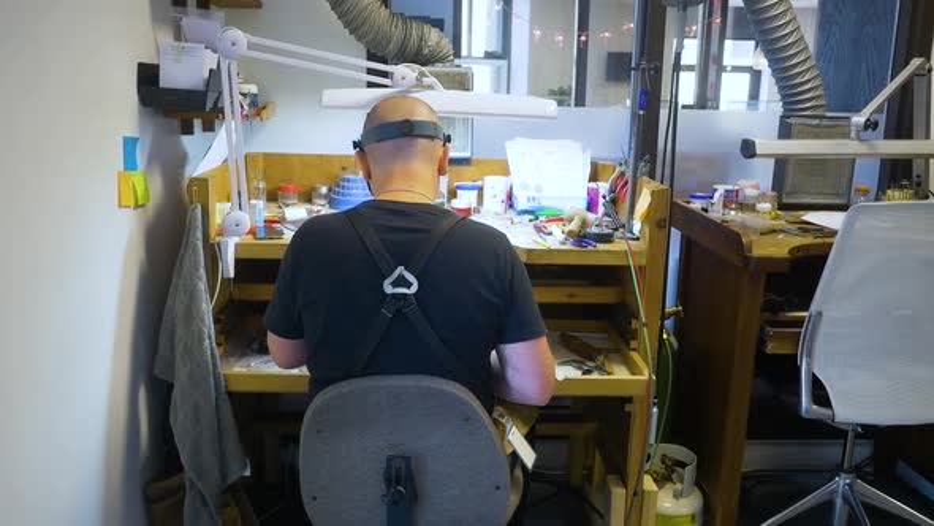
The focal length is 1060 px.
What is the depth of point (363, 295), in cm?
193.4
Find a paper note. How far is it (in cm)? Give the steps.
Location: (548, 173)
Endpoints: (508, 160), (586, 182)
Apparent size = √((586 − 508)² + (182 − 160)²) = 81 px
Real size ≈ 22.3 cm
Distance = focal length × real size ÷ apparent size = 1060 × 22.3 ÷ 81 = 291.8 cm
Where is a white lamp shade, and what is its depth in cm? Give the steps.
Location: (448, 102)
Endpoints: (322, 95), (556, 108)
Apparent size = √((556 − 322)² + (108 − 95)²) = 234 px
Real size ≈ 52.6 cm
Distance = focal length × real size ÷ apparent size = 1060 × 52.6 ÷ 234 = 238.3 cm
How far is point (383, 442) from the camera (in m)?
1.903
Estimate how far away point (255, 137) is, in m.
3.158
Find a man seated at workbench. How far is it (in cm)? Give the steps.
Location: (409, 281)
Endpoints: (355, 144), (529, 404)
Apparent size = √((529 − 355)² + (404 − 144)²) = 313 px
Real size ≈ 57.9 cm
Distance = focal length × real size ÷ apparent size = 1060 × 57.9 ÷ 313 = 196.1 cm
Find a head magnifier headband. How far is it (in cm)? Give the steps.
Location: (402, 132)
Endpoints: (353, 141), (444, 129)
Apparent size = √((444 − 353)² + (141 − 129)²) = 92 px
Real size ≈ 17.4 cm
Distance = focal length × real size ÷ apparent size = 1060 × 17.4 ÷ 92 = 200.5 cm
